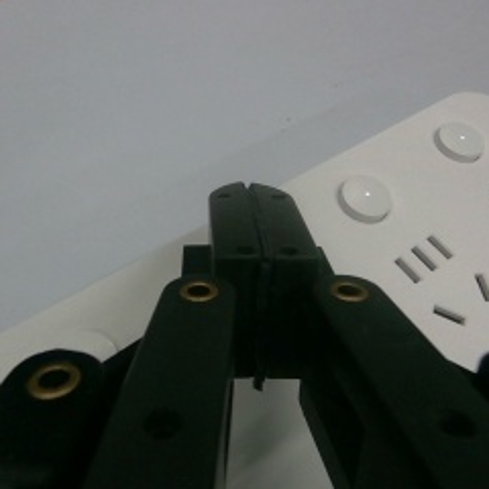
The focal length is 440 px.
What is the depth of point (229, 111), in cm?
18.7
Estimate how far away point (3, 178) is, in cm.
16.0
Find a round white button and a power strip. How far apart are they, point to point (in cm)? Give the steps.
Round white button: pixel (459, 143), depth ≈ 13.6 cm
Power strip: pixel (459, 210), depth ≈ 12.5 cm
Offset across the image ≈ 2.3 cm
Depth offset = 13.6 - 12.5 = 1.1 cm
Total distance = √(offset across the image² + depth offset²) = √(2.3² + 1.1²) = 2.5 cm
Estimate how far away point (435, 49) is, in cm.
22.1
